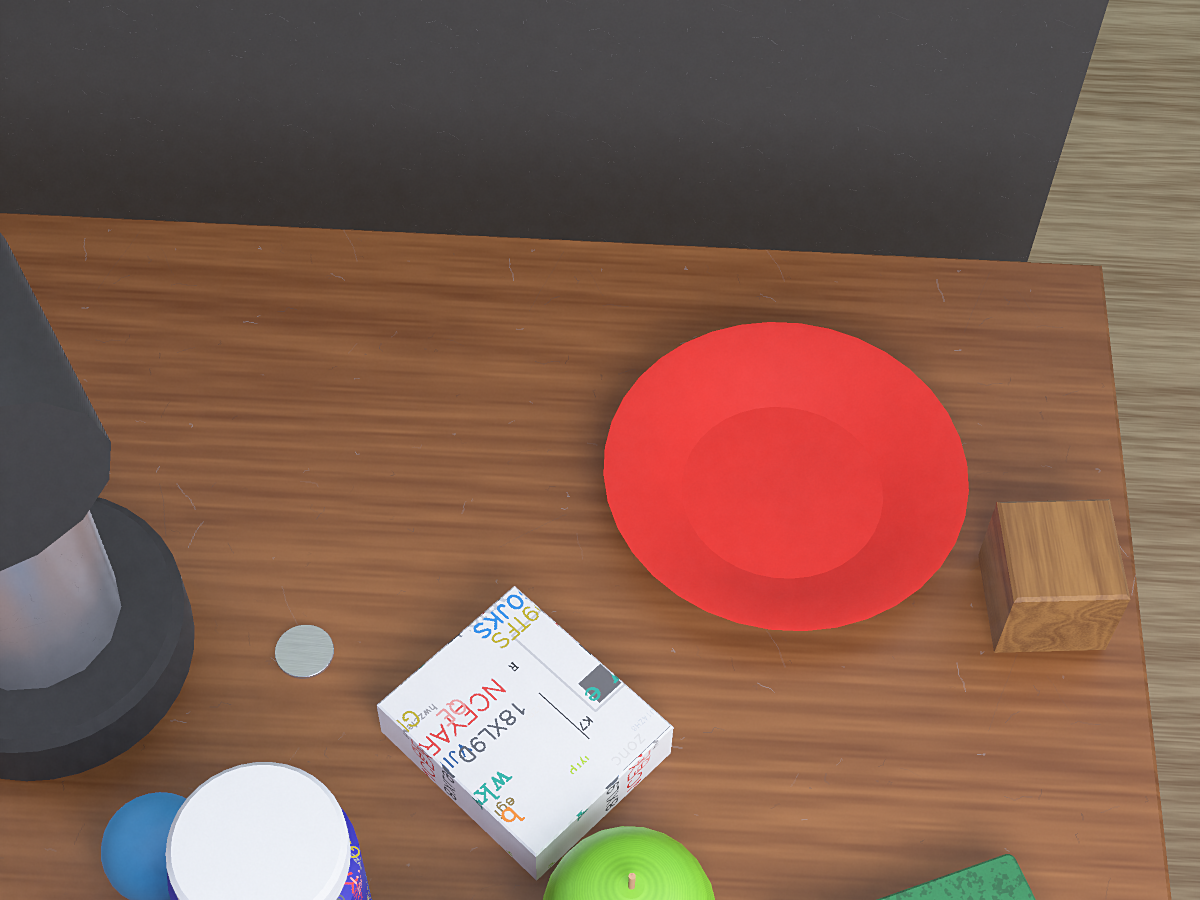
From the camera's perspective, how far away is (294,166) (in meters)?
1.148

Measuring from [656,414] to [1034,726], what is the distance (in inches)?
8.28

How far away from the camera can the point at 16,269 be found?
0.685m

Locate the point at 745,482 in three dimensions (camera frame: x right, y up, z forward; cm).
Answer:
(6.4, -1.4, 87.6)

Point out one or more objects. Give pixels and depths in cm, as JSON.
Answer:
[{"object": "plate", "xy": [786, 476], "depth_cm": 87.8}, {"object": "block", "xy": [1053, 576], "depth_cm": 80.3}]

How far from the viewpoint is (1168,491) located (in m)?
1.648

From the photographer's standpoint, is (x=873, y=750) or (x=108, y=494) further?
(x=108, y=494)

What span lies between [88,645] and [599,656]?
0.679 feet

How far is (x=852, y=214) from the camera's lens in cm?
115.9

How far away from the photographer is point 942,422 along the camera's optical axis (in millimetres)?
875

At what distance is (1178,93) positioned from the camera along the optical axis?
6.200 ft

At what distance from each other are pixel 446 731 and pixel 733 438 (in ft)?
0.644

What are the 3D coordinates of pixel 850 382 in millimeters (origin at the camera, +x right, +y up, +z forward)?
(112, 30, 895)

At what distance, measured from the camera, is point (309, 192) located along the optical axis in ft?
3.828

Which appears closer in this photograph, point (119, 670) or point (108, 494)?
point (119, 670)

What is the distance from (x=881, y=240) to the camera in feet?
3.864

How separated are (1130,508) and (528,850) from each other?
999mm

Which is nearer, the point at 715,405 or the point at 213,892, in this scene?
the point at 213,892
